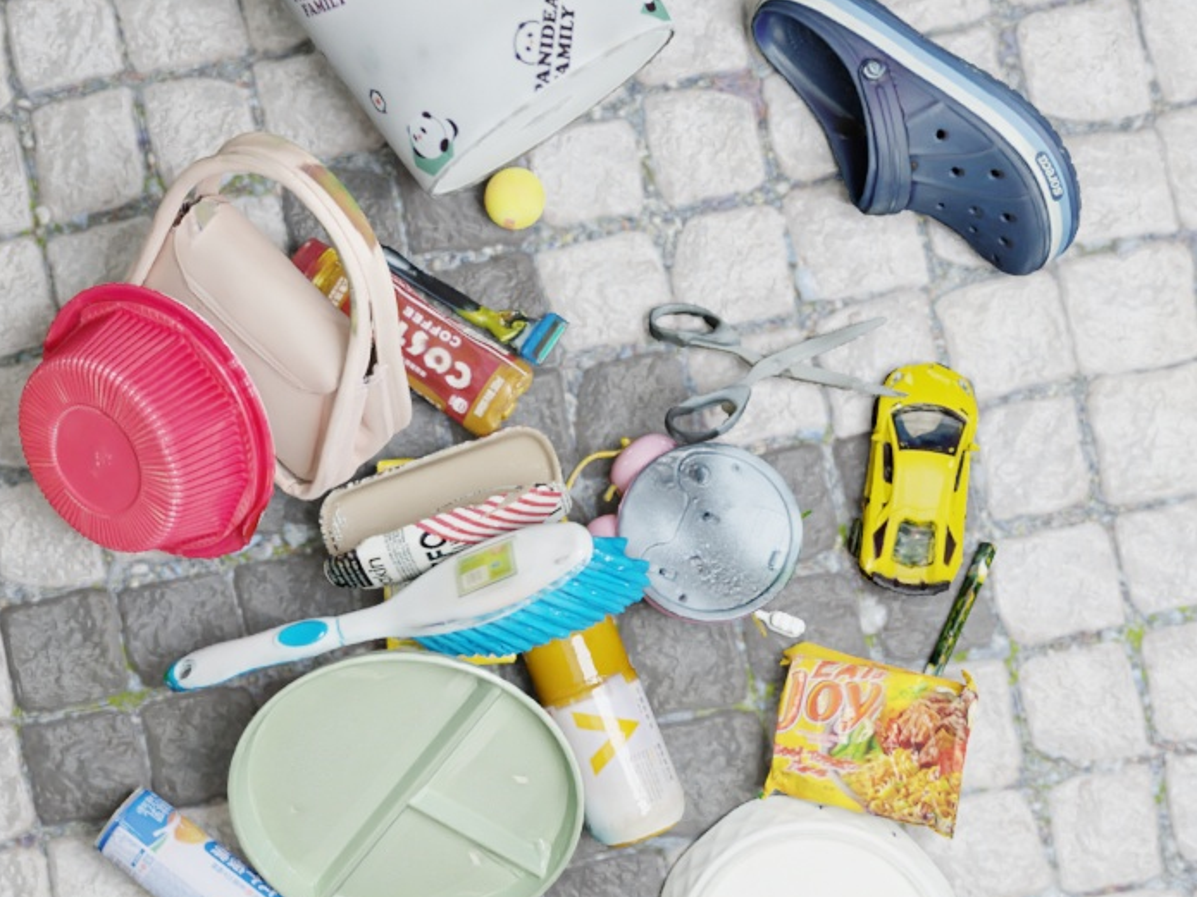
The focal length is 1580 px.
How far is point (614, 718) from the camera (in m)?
1.002
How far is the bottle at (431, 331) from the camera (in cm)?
105.0
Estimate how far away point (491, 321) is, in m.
1.054
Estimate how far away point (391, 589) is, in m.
1.046
